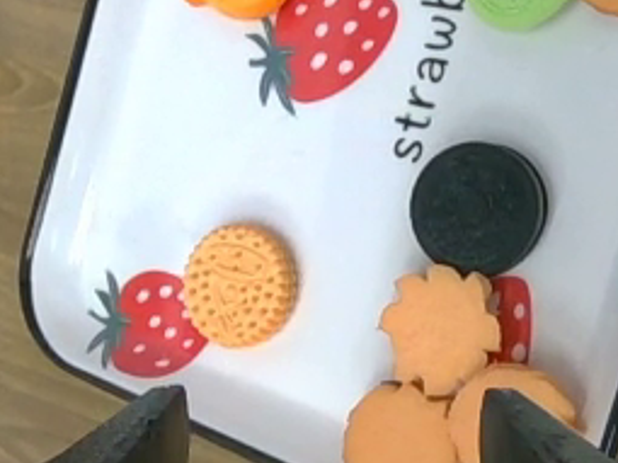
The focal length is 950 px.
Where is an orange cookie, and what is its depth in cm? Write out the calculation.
Pixel: (439, 326)
Edges: (427, 277), (459, 386)
Apparent size = √((459 − 427)² + (386 − 277)²) = 114 px
Physical size ≈ 3.8 cm
Distance = focal length × physical size / apparent size = 950 × 3.8 / 114 = 31.7 cm
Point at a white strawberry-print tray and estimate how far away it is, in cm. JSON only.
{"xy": [187, 132], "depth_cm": 39.4}
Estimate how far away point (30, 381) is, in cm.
43.5
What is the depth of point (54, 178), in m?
0.413
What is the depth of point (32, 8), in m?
0.449
